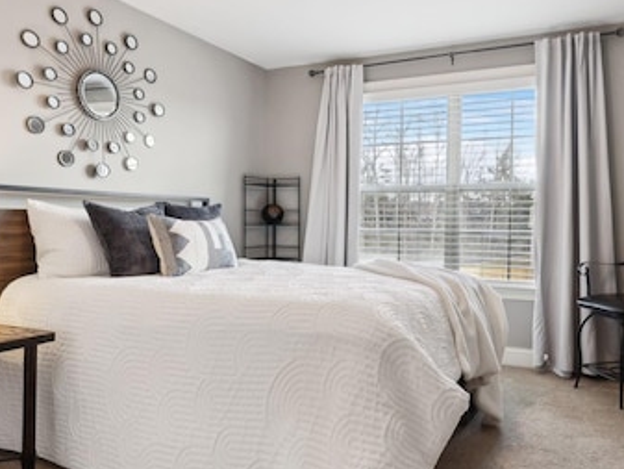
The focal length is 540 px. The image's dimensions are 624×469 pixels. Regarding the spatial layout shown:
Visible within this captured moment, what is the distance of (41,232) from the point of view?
9.32 feet

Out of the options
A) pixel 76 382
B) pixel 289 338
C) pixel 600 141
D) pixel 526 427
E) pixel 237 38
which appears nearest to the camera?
pixel 289 338

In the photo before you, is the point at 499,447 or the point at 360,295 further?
the point at 499,447

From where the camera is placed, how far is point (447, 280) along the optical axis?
100 inches

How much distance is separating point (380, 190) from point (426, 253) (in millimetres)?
670

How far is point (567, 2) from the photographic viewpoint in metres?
3.25

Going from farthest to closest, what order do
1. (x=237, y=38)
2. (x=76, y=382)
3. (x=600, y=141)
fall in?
(x=237, y=38)
(x=600, y=141)
(x=76, y=382)

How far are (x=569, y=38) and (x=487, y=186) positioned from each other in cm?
120

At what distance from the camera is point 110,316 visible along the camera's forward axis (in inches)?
89.1

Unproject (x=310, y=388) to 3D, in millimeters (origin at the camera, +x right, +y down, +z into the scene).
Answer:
(2, 495, 1756)

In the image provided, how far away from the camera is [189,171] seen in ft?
13.6

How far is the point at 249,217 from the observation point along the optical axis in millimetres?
4820

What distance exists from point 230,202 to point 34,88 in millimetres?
1831

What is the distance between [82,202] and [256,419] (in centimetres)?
206

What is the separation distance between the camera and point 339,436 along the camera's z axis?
5.43 feet

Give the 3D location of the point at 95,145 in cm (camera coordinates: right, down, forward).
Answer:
(-130, -55, 342)

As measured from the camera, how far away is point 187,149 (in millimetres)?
4120

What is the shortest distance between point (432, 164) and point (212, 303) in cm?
277

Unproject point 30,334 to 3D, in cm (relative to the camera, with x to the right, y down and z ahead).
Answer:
(-110, 39, 225)

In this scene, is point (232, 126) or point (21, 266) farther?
point (232, 126)

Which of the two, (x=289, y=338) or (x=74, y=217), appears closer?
(x=289, y=338)

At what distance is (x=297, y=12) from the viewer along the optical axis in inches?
142

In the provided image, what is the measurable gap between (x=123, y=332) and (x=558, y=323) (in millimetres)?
2886
